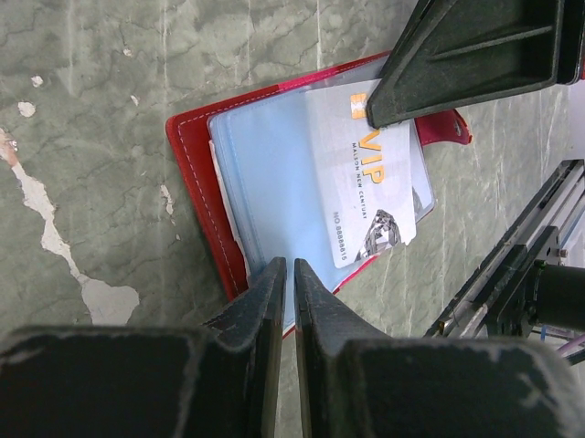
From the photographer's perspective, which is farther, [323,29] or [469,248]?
[469,248]

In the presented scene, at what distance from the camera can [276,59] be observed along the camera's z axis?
0.514ft

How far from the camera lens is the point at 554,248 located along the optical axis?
41.6 centimetres

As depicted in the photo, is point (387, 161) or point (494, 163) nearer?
point (387, 161)

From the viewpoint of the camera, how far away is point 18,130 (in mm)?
100

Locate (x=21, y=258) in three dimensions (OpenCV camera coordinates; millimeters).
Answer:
(-77, 11, 101)

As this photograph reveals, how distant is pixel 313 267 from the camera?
0.535ft

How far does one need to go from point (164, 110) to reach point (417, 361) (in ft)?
0.398

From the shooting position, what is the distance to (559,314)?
13.11 inches

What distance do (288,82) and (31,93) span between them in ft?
0.308

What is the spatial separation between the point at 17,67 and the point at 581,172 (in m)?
0.677

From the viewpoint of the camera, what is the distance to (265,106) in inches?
5.45

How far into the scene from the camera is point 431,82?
16.1 centimetres

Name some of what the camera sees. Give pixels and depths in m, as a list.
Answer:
- table [92, 109]: 0.111 m
- card holder [194, 174]: 0.121 m
- white VIP credit card [370, 195]: 0.179 m

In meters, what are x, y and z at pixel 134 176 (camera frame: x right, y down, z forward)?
(-0.053, -0.015, 0.120)

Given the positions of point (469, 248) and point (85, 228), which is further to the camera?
point (469, 248)

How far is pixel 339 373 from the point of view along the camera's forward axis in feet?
0.117

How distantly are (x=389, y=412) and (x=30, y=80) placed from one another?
0.123 metres
